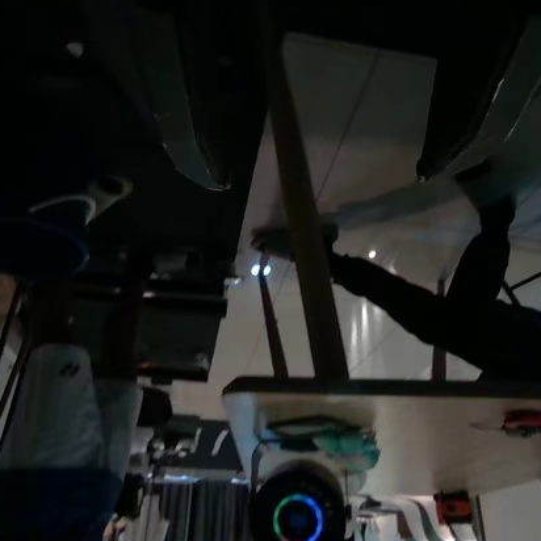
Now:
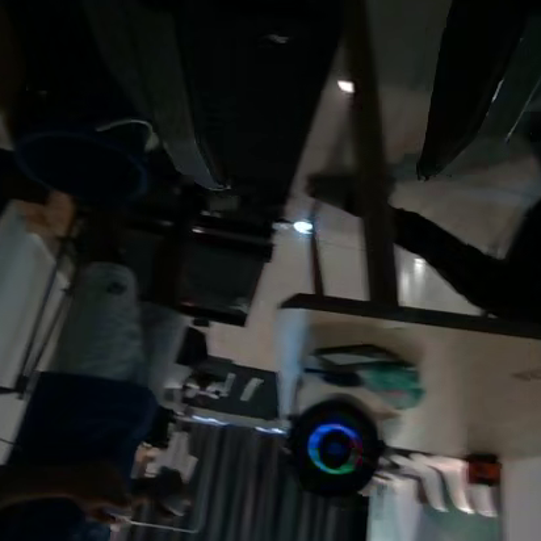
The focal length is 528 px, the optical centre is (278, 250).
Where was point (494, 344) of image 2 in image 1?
[439, 404]
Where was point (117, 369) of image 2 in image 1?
[71, 454]
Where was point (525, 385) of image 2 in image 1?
[477, 433]
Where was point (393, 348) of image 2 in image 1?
[343, 416]
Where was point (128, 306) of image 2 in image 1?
[82, 386]
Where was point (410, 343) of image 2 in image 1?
[359, 410]
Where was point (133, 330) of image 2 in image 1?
[89, 410]
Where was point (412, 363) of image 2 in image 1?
[366, 425]
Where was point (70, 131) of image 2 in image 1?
[3, 216]
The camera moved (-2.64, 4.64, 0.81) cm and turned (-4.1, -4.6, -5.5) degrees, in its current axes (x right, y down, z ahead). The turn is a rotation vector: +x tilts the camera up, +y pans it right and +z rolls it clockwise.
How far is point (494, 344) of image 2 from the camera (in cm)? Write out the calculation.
In image 1: (439, 404)
Lens distortion: small
Corrected for the turn = (439, 404) rotated by (4.1, 4.6, 5.5) degrees = (469, 384)
Shift in y = 384 − 344 = 40 px
Pixels from centre = 384 − 250 = 134 px
Depth = (focal length × move down − pixels from centre × move ahead) / shift = (528 × 4.64 − 134 × 0.81) / 40 = (2449.92 − 108.54) / 40 = 2341.38 / 40 = 58.5 cm
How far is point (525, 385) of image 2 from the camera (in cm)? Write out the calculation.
In image 1: (477, 433)
Lens distortion: small
Corrected for the turn = (477, 433) rotated by (4.1, 4.6, 5.5) degrees = (504, 417)
Shift in y = 417 − 385 = 32 px
Pixels from centre = 417 − 250 = 167 px
Depth = (focal length × move down − pixels from centre × move ahead) / shift = (528 × 4.64 − 167 × 0.81) / 32 = (2449.92 − 135.27) / 32 = 2314.65 / 32 = 72.3 cm
